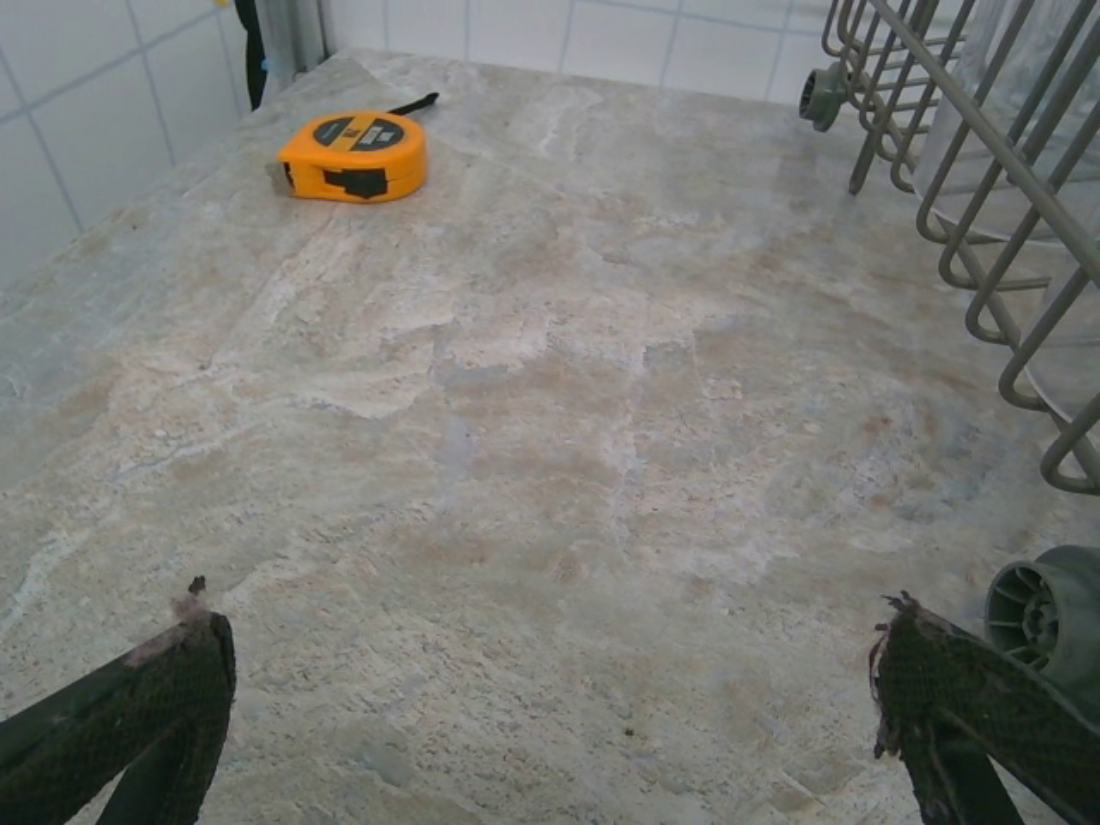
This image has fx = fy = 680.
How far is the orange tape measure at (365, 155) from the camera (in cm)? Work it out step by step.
Real size ≈ 6.4 cm
Edges: (281, 173), (425, 144)
Size in the image = √((425 − 281)² + (173 − 144)²) = 147 px
Depth = focal length × real size ÷ size in the image = 680 × 6.4 ÷ 147 = 29.6 cm
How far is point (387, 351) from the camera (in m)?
0.229
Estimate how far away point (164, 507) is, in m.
0.176
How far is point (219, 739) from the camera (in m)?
0.092
